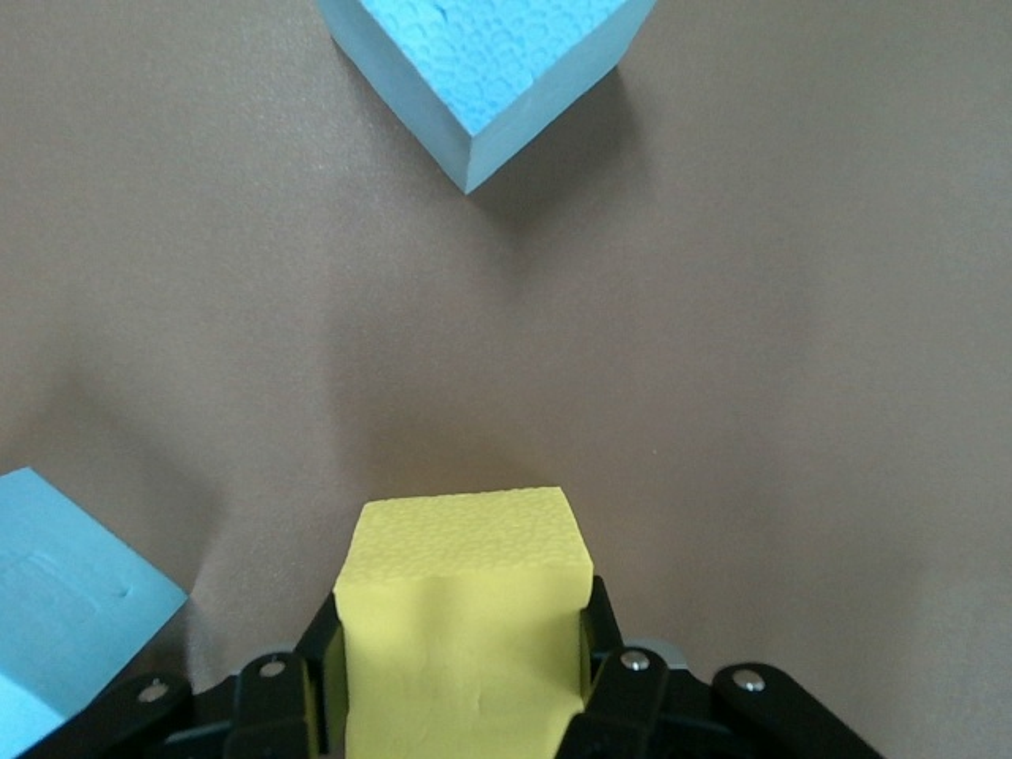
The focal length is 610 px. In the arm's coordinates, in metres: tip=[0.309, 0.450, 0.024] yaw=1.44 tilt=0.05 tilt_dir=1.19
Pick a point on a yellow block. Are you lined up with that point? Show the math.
Yellow block: at (464, 625)
Where the gripper would land: (469, 604)
Error right in the picture ~ -0.001 m
Error up in the picture ~ 0.013 m (measured parallel to the ground, though from here the point appears below the landing spot)
Picture right, in the arm's axes = (cos(yaw), sin(yaw)) = (cos(1.44), sin(1.44)) = (0.130, 0.991)
Picture up, in the arm's axes = (-sin(yaw), cos(yaw)) = (-0.991, 0.130)
Move = error right * picture right + error up * picture up = -0.001 * (0.130, 0.991) + 0.013 * (-0.991, 0.130) = (-0.013, 0.001) m
Goal = tip + move = (0.309, 0.450) + (-0.013, 0.001) = (0.296, 0.451) m
Length of the move = sqrt((-0.013)**2 + 0.001**2) = 0.013 m
Lined up (within 0.02 m)? 0.013 < 0.02, so yes
